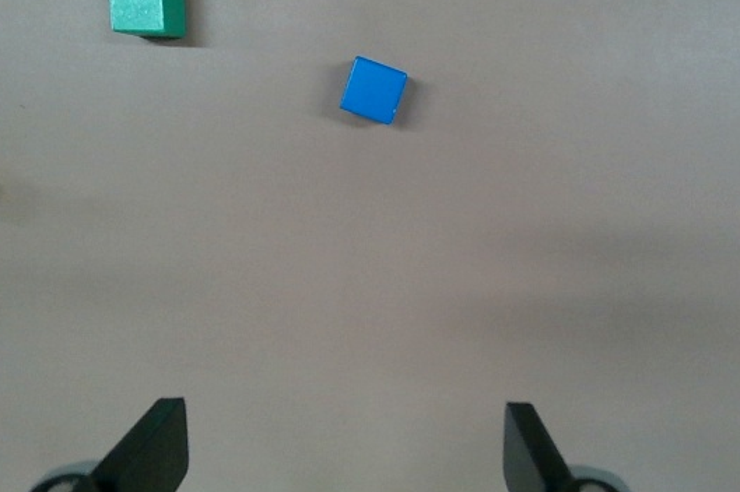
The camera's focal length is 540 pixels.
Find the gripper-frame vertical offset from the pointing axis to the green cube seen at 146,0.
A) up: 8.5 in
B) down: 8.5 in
A
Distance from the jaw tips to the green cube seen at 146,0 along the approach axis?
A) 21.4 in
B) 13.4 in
B
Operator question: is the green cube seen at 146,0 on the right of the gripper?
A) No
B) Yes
A
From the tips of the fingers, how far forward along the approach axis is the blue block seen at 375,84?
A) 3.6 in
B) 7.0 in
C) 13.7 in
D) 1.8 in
C
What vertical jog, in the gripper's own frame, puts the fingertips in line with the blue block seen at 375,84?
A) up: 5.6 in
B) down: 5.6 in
A
